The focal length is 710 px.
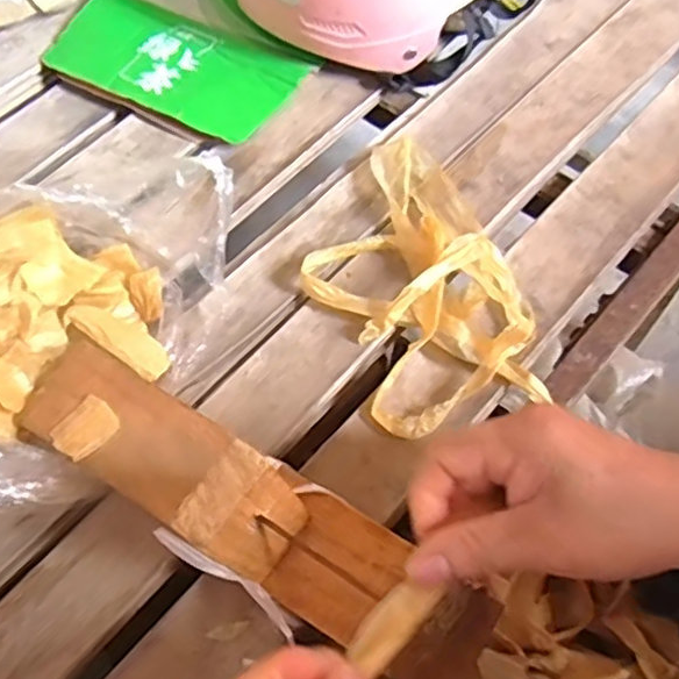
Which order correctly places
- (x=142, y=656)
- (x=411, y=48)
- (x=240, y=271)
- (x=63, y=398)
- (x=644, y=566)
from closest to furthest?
(x=644, y=566) < (x=142, y=656) < (x=63, y=398) < (x=240, y=271) < (x=411, y=48)

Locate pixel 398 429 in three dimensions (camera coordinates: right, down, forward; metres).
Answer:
(0.034, 0.053, 0.408)

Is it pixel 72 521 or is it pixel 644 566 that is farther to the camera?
pixel 72 521

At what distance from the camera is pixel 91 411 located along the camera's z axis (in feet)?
1.325

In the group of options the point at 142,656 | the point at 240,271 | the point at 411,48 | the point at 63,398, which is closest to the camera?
the point at 142,656

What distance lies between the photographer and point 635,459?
27.9cm

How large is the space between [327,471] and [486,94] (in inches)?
12.66

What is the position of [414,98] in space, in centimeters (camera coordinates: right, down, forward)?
(5.9, -18.5, 56.0)

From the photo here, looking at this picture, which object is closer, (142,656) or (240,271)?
(142,656)

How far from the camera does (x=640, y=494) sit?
0.271 meters

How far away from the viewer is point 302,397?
0.427 m

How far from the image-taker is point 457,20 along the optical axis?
0.542 metres

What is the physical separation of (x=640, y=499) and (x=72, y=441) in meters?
0.291

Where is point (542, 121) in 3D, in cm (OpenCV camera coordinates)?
(14.9, -15.7, 52.3)

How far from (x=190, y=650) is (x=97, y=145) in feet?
1.191

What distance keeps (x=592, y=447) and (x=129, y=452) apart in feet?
0.801

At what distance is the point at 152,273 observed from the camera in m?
0.456

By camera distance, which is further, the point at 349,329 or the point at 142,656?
the point at 349,329

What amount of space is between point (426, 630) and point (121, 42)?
0.495 m

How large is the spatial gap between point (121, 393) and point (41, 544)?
0.305 ft

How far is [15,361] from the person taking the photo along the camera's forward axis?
16.39 inches

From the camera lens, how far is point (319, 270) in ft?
1.526

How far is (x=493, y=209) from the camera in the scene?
1.570ft
